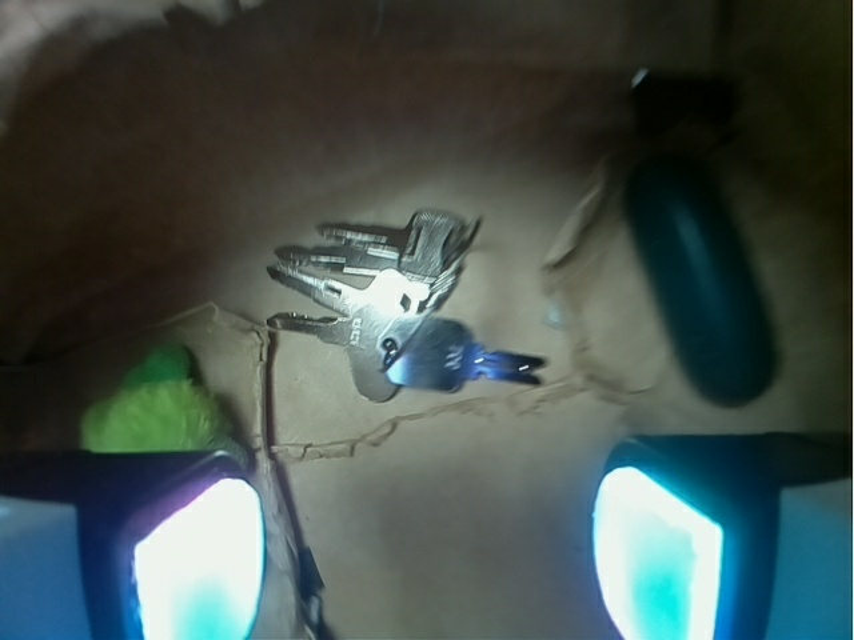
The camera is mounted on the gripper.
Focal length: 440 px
**From the camera, which is not to the left of the other, the silver keys at (388, 299) or the green plush?**
The silver keys.

**Facing the camera, which way do I nudge the green plush so it gets nearer the silver keys at (388, 299), my right or left?**
Left.

**Which thirds line could the dark green oblong case at (701, 280) reach without crossing the centre of the frame: left or right?**
Right.

**To set a sponge in the same half of the image as the dark green oblong case at (701, 280), should the robot put it in the right or left half?**
Right.

